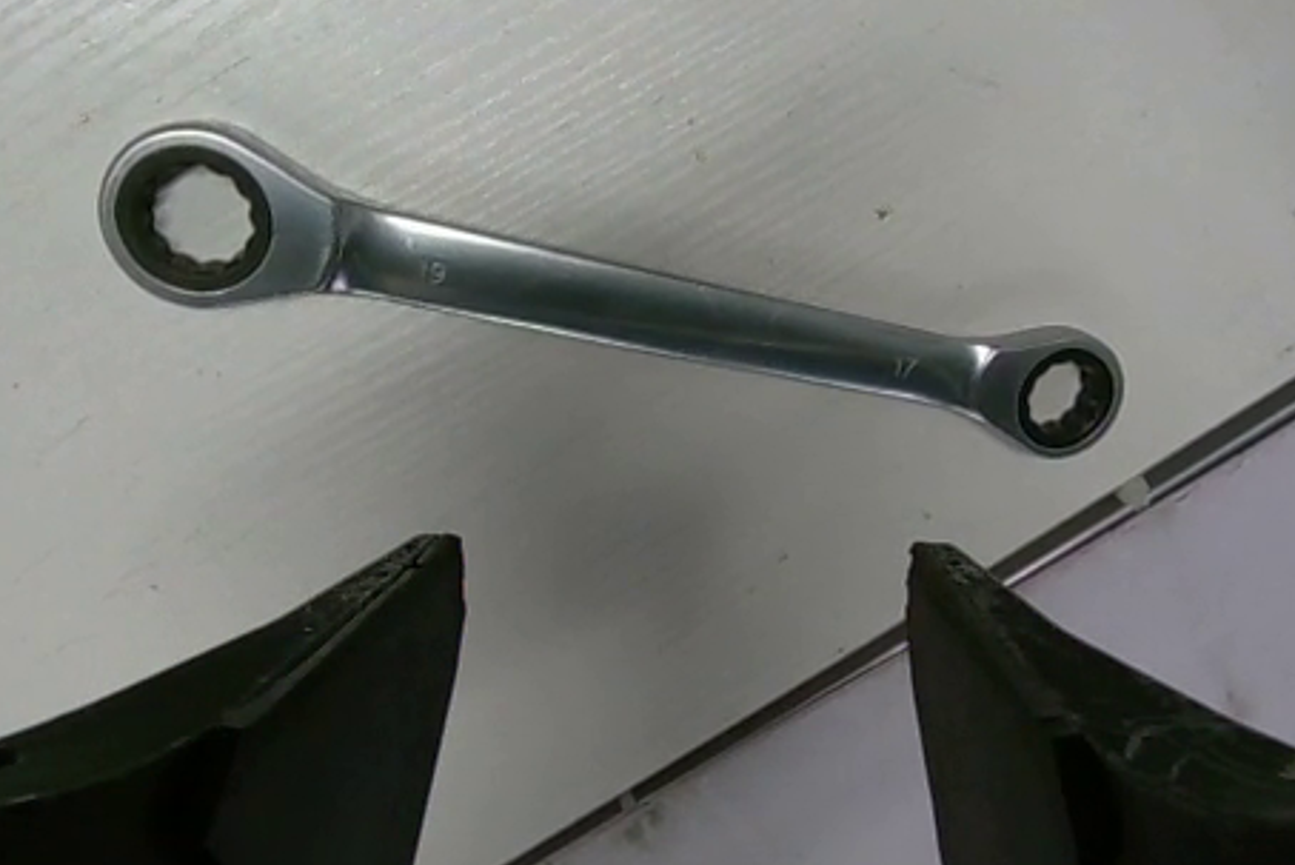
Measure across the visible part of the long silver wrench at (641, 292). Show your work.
Actual size: about 23.0 cm
Edge pixels: (102, 197), (1122, 377)
Size in the image = sqrt((1122 - 102)^2 + (377 - 197)^2) = 1036 px
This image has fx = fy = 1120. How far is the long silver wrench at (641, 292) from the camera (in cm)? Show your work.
Distance from the camera = focal length * actual size / size in the image = 1120 * 23.0 / 1036 = 24.9 cm
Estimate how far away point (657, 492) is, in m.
0.272
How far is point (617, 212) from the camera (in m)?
0.246
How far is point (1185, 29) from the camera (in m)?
0.259
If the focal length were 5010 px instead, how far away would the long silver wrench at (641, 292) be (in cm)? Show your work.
Distance from the camera = focal length * actual size / size in the image = 5010 * 23.0 / 1036 = 111.2 cm
